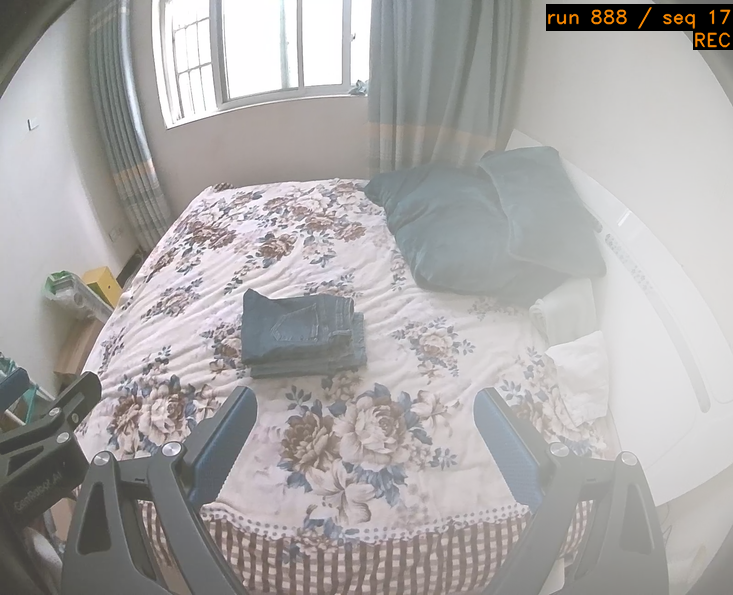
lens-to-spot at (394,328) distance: 33 inches
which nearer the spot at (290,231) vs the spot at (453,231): the spot at (453,231)
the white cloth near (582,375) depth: 26 inches
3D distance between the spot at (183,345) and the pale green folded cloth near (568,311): 49 inches
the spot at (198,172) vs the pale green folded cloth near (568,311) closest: the pale green folded cloth near (568,311)
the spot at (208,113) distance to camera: 54 inches
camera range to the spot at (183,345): 30 inches
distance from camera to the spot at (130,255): 69 inches
